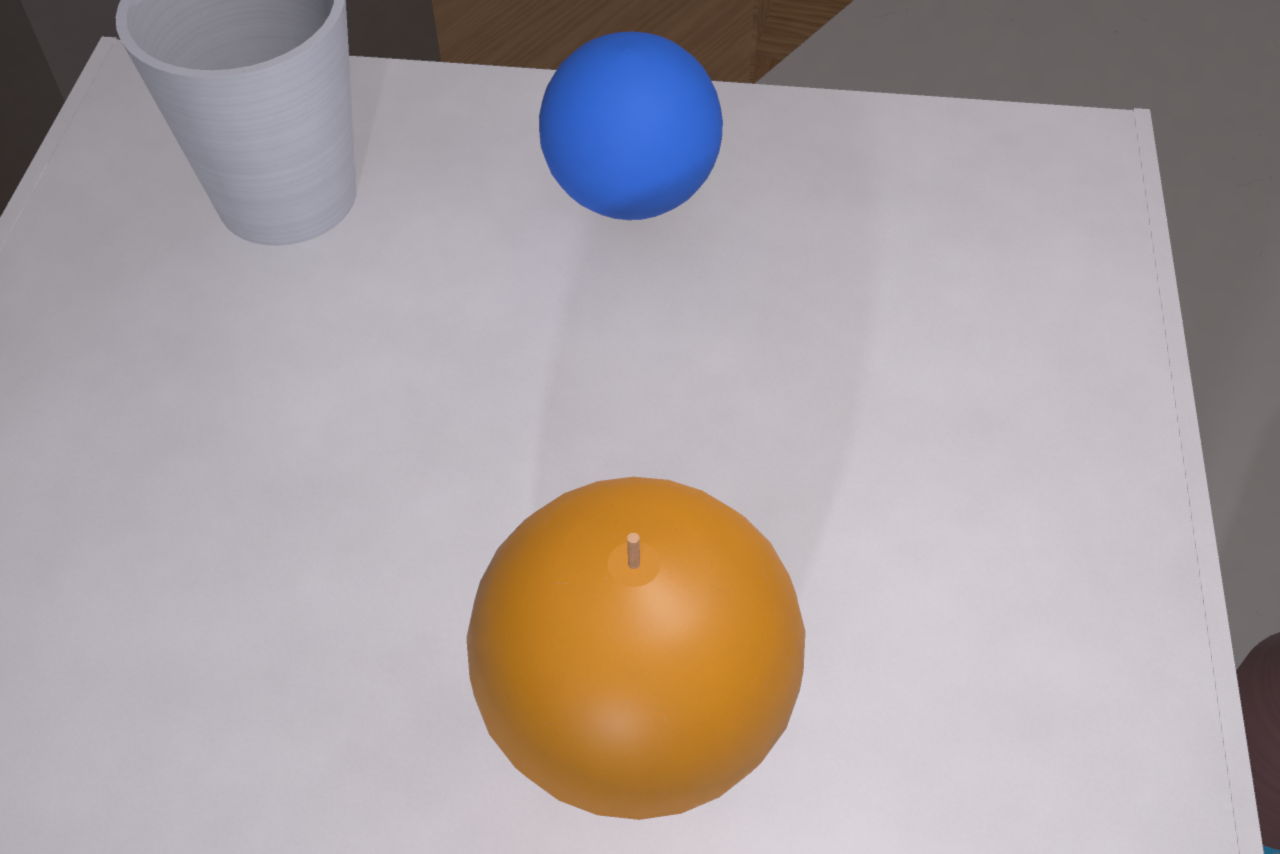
measured depth of the cup @ (x=257, y=114) - 393 mm
depth reading for the ball @ (x=630, y=125) - 405 mm
nearer the camera, the point at (x=279, y=154) or the point at (x=165, y=776) - The point at (x=165, y=776)
the point at (x=703, y=340) minus the point at (x=385, y=766) depth - 81 mm
depth excess of the point at (x=836, y=341) over the point at (x=550, y=537) - 120 mm
the ball @ (x=630, y=125) → the point at (x=385, y=766) length - 194 mm
spatial distance the cup @ (x=257, y=114) to the point at (x=703, y=340) - 145 mm
the point at (x=422, y=48) depth from viewpoint - 1954 mm
